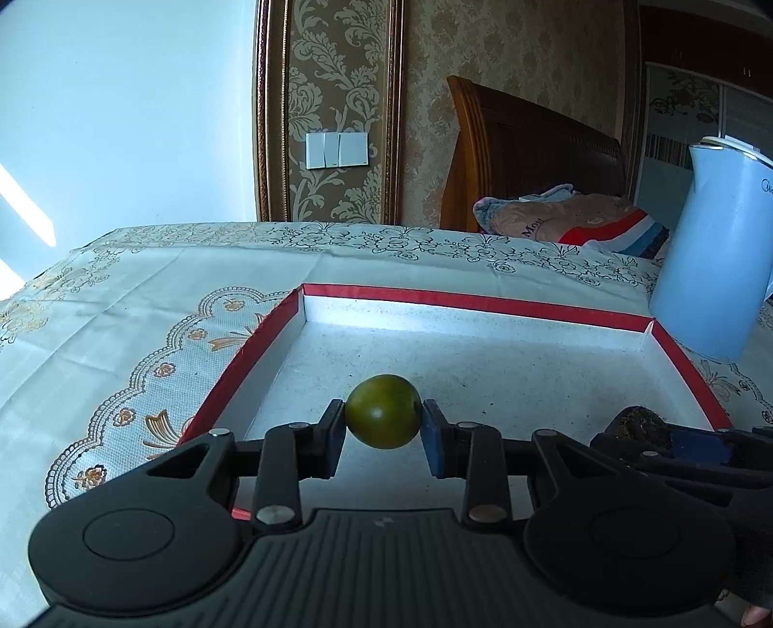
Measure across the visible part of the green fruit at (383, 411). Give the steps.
True span ~ 3.0 cm
Edges: (383, 374), (383, 448)
Span in the image = 448 - 374 = 74 px
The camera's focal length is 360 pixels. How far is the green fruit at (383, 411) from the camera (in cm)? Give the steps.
Distance from the camera = focal length * true span / span in the image = 360 * 3.0 / 74 = 14.6 cm
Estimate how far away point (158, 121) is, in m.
0.584
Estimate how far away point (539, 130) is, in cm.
123.5
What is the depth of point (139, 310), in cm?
30.5
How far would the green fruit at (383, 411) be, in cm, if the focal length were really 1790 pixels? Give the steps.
Distance from the camera = focal length * true span / span in the image = 1790 * 3.0 / 74 = 72.6 cm
